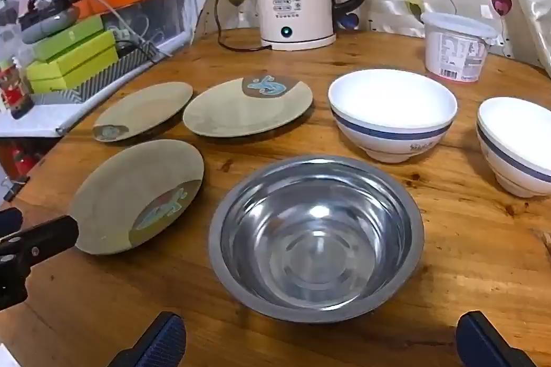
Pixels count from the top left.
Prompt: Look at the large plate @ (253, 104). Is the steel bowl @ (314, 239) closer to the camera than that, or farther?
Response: Closer.

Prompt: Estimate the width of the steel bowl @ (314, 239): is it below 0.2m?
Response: Yes.

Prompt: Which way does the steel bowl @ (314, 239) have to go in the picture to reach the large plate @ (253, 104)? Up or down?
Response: Up.

